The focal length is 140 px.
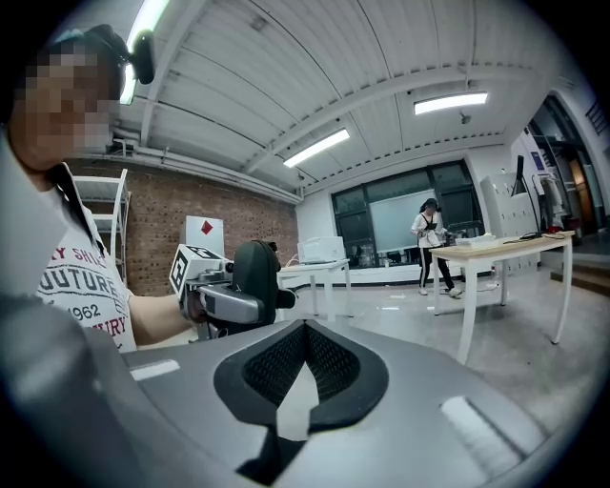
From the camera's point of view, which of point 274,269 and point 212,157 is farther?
point 212,157

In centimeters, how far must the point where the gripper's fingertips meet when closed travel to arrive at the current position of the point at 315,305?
208.0

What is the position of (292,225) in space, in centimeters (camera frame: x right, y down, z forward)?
(-39.6, -63.4, 424.3)

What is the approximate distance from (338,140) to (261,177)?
6.752 ft

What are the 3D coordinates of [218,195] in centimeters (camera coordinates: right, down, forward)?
(-172.0, -101.1, 252.5)

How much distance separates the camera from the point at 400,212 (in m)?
3.101

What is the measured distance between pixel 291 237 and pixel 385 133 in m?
3.343

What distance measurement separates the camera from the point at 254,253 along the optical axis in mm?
175

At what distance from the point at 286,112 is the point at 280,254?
299.6 centimetres

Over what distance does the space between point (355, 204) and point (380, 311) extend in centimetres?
287.4

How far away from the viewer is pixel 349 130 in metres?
2.049

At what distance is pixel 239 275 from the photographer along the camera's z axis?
169 millimetres

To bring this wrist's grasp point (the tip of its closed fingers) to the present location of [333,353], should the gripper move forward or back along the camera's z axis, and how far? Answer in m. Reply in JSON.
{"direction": "back", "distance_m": 0.035}

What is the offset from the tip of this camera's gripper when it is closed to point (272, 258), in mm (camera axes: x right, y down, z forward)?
(-35, -38, 74)

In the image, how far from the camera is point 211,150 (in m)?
2.023

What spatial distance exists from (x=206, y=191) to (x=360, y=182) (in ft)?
11.975

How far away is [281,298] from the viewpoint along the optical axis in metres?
0.192

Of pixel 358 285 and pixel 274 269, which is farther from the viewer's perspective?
pixel 358 285

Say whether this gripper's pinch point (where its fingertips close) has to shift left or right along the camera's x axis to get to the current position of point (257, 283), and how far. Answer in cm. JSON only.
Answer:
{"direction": "left", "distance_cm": 4.9}

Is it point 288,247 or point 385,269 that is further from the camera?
point 288,247

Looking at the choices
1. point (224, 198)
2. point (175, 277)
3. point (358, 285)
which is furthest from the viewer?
point (358, 285)

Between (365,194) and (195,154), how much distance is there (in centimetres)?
395.7

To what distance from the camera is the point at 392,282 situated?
2978 mm

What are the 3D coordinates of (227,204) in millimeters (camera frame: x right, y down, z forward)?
(-1589, -861, 2664)

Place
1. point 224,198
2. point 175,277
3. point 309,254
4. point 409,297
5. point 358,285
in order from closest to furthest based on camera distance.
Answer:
point 175,277 → point 309,254 → point 409,297 → point 224,198 → point 358,285

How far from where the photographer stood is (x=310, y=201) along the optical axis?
164.79 inches

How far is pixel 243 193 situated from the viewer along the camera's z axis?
3.012 m
